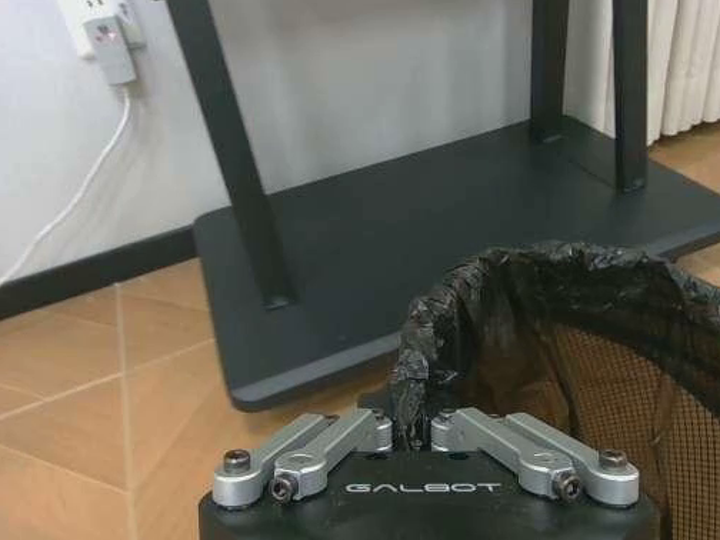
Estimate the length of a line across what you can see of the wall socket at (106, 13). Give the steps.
True size: about 8.5 cm
Edge pixels: (69, 28), (130, 5)
Size in the image = sqrt((130 - 69)^2 + (28 - 5)^2) = 65 px
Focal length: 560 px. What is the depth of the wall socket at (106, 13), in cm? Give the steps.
Distance = focal length * true size / size in the image = 560 * 8.5 / 65 = 73.2 cm
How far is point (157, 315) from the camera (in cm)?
86.3
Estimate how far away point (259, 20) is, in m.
0.823
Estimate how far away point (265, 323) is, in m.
0.679
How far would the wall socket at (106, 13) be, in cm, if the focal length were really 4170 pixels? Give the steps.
Distance = focal length * true size / size in the image = 4170 * 8.5 / 65 = 545.3 cm
